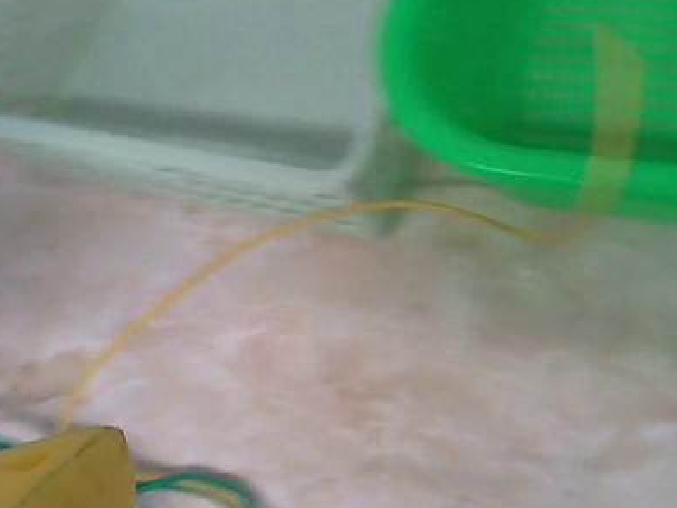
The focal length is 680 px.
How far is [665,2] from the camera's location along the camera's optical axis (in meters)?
0.34

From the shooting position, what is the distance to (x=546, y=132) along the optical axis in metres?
0.33

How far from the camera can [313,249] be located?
1.141 ft

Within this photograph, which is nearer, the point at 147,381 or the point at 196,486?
the point at 196,486

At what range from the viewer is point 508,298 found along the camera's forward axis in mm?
310

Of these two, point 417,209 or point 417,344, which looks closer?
point 417,344

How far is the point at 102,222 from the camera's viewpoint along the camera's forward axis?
0.39m

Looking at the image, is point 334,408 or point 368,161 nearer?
point 368,161

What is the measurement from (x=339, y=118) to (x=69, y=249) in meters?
0.17

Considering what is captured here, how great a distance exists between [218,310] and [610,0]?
0.878 ft

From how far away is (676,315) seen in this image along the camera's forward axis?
286mm

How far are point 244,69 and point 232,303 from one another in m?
0.15

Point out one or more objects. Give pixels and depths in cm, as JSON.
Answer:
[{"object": "bright green plastic basket", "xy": [577, 177], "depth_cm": 22.0}]

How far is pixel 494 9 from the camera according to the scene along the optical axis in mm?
335

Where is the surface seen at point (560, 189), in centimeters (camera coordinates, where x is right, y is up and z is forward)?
(7.6, 2.2, 22.7)

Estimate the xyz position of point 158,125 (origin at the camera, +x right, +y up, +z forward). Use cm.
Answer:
(-10.6, 7.6, 40.8)

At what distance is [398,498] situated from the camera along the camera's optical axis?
0.956 ft

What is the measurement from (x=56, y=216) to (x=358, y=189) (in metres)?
0.21
